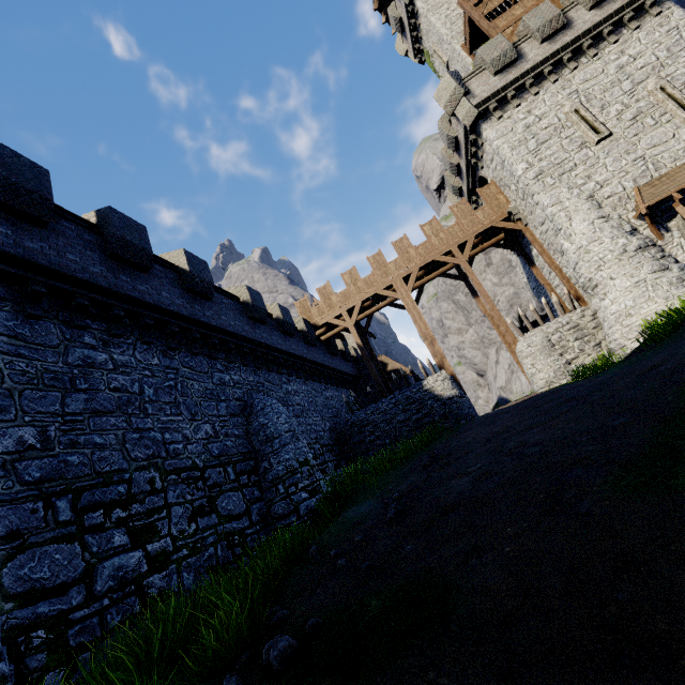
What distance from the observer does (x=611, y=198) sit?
15750 millimetres

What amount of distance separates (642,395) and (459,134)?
65.0 ft

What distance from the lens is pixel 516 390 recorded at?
46094 mm

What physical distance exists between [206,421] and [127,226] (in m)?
6.88

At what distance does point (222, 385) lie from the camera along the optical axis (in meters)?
13.2

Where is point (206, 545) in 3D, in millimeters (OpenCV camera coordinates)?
(-3639, 5408, 9133)

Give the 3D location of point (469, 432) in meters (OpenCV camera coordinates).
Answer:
(4.67, 3.33, 12.60)

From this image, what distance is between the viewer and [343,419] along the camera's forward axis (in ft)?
75.8

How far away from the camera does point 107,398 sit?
28.6 feet

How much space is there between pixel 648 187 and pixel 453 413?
13.5 metres

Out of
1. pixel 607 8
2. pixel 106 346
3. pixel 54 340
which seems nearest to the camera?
pixel 54 340

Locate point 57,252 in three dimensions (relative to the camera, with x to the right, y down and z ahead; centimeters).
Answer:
(-744, -236, 893)

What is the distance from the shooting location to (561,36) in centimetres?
1769

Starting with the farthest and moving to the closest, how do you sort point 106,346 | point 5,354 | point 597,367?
point 597,367 → point 106,346 → point 5,354

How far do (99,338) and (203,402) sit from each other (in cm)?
377

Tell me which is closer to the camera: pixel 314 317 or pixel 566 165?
pixel 566 165

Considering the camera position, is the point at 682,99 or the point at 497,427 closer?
the point at 497,427

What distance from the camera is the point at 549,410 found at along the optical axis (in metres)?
9.88

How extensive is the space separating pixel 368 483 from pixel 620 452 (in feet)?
27.5

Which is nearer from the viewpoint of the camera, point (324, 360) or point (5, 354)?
point (5, 354)

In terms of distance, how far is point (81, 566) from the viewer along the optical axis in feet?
21.5

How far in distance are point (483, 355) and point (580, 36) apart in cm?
4313

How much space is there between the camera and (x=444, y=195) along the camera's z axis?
7000 centimetres
